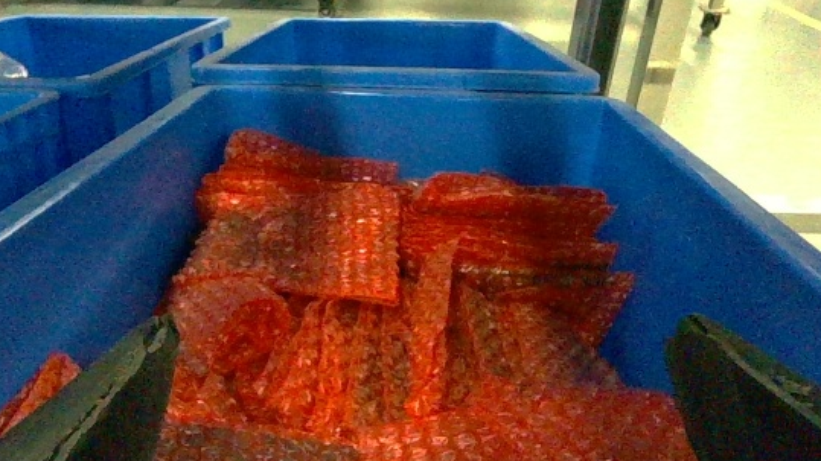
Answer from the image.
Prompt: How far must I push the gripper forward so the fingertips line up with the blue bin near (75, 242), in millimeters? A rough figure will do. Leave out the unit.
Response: 175

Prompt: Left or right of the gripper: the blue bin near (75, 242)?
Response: left

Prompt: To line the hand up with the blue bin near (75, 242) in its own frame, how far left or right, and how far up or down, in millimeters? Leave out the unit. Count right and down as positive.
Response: [-157, 105]

